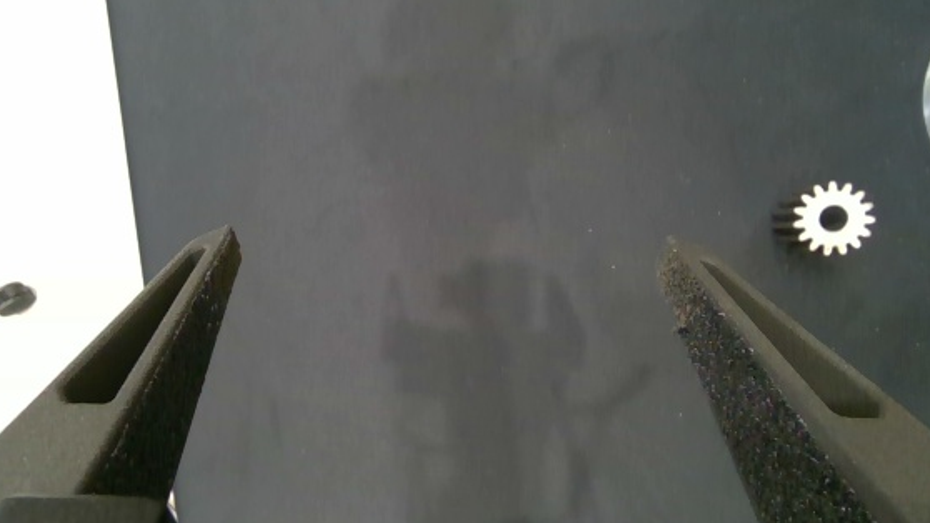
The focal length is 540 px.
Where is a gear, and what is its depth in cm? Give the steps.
Pixel: (834, 215)
Endpoints: (797, 219), (874, 219)
Size in pixels = 874 - 797 = 77 px
True size ~ 4.2 cm
Depth = focal length * true size / size in pixels = 540 * 4.2 / 77 = 29.5 cm
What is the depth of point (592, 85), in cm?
35.5
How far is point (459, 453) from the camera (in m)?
0.377
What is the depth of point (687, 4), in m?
0.344
